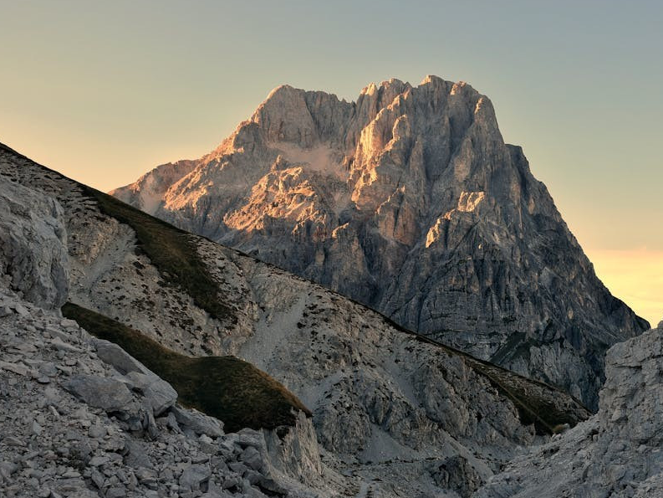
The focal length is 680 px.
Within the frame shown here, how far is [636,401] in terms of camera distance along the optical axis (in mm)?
44987

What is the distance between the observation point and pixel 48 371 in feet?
78.2

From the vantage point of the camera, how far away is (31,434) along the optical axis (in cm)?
2091

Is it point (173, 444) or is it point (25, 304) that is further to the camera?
point (25, 304)

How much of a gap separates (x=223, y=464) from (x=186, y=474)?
202cm

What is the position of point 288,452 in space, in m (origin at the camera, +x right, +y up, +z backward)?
(-4.58, -21.85, -72.98)

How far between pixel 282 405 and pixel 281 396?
2.55 metres

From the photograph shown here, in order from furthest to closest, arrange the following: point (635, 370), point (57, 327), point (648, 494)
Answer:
point (635, 370) → point (648, 494) → point (57, 327)

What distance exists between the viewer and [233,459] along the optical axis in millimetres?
24533

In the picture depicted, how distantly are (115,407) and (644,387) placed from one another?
36264 mm

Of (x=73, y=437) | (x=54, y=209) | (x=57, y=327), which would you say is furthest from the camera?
(x=54, y=209)

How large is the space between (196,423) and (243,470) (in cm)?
302

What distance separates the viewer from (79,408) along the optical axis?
22765 mm

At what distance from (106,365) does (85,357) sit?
1035 millimetres

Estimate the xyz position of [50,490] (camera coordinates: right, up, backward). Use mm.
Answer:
(-7564, -6537, -18954)

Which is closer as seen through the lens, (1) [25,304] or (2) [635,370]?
(1) [25,304]

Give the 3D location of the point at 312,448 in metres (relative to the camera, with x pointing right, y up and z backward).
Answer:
(-2.16, -23.34, -79.37)

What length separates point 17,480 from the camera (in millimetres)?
18931

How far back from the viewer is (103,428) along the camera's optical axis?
22.2 metres

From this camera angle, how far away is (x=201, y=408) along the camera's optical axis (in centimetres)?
7117

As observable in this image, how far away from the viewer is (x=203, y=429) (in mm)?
25960

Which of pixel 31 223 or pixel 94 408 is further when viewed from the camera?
pixel 31 223

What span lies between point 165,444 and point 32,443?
14.5 ft
